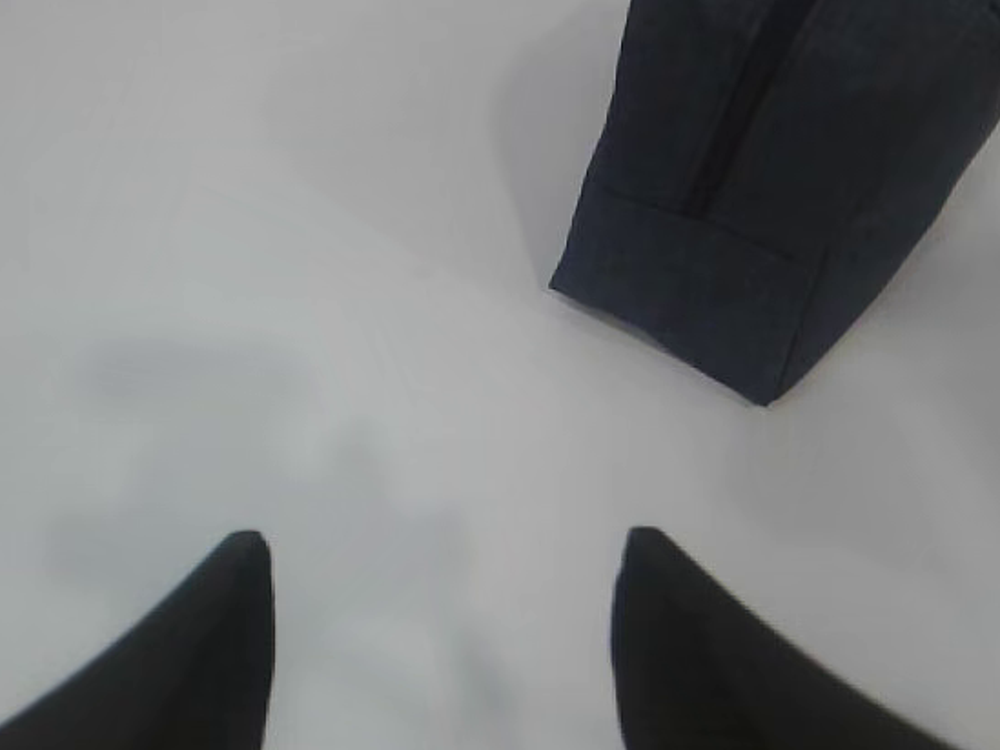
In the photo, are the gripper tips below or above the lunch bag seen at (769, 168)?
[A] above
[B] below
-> B
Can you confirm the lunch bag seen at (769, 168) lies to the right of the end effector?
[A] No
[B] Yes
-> B
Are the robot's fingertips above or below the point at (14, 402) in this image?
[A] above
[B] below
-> B
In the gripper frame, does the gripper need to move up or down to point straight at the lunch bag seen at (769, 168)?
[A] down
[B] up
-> B
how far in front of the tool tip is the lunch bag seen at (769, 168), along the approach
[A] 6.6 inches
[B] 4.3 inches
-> A
